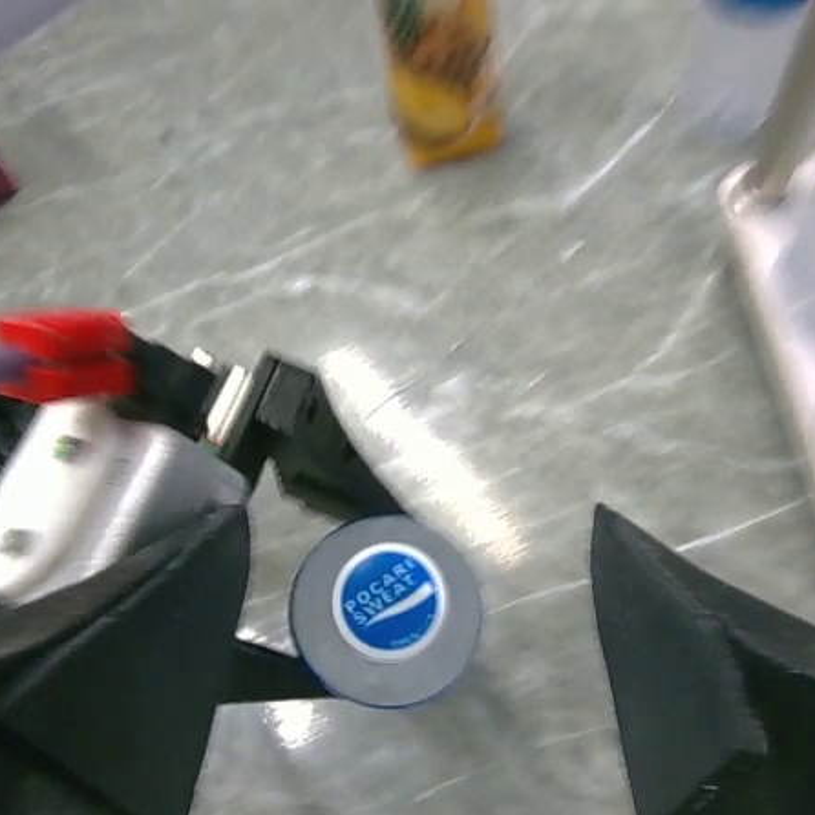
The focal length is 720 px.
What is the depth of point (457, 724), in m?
0.385
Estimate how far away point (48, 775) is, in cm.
7.6
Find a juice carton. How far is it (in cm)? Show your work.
Position in the image: (441, 77)
Edge pixels: (390, 84), (494, 74)
Apparent size = sqrt((494 - 390)^2 + (84 - 74)^2) = 104 px
Real size: about 6.8 cm
Distance = focal length * real size / apparent size = 720 * 6.8 / 104 = 47.1 cm
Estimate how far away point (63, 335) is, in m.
0.128
